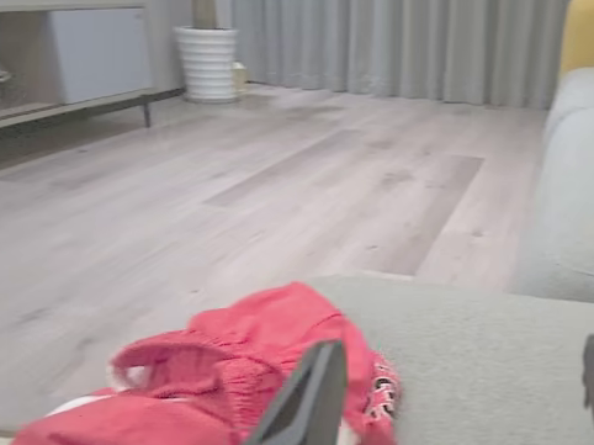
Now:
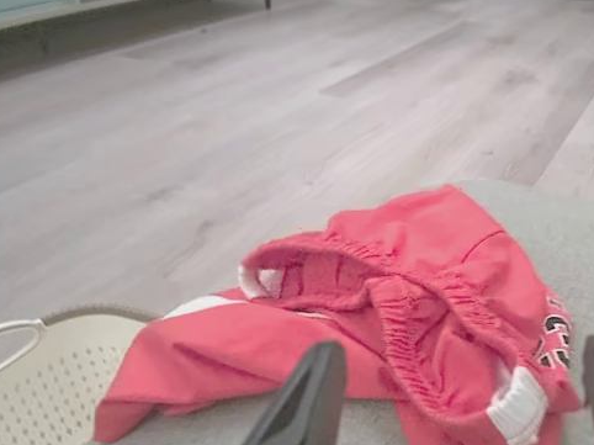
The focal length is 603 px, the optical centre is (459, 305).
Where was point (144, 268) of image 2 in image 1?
[23, 389]
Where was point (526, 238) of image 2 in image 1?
[368, 319]
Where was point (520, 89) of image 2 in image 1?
[399, 187]
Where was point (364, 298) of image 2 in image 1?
[215, 379]
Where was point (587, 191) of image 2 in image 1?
[463, 275]
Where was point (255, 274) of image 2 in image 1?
[124, 371]
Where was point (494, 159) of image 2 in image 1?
[377, 253]
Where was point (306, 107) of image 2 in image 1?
[189, 219]
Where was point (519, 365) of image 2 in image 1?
hidden
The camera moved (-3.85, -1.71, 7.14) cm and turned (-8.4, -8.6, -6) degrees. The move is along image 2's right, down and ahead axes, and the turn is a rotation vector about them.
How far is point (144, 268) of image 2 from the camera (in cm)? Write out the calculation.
Same point in image 1: (23, 389)
Lens distortion: too large to triangulate
Estimated depth ≈ 96.9 cm
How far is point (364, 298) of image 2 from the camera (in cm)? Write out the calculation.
Same point in image 1: (215, 379)
Lens distortion: small
Corrected for the turn = (215, 379) rotated by (8.4, 8.6, 6) degrees = (314, 269)
Parallax in x = 314 - 364 = -50 px
Pixels from centre = 314 - 459 = -145 px
Depth = (focal length · move right - pixels from centre · move ahead) / parallax = (603 · (-3.85) - (-145) · 7.14) / (-50) = (-2321.55 - (-1035.3)) / (-50) = -1286.25 / (-50) = 25.7 cm
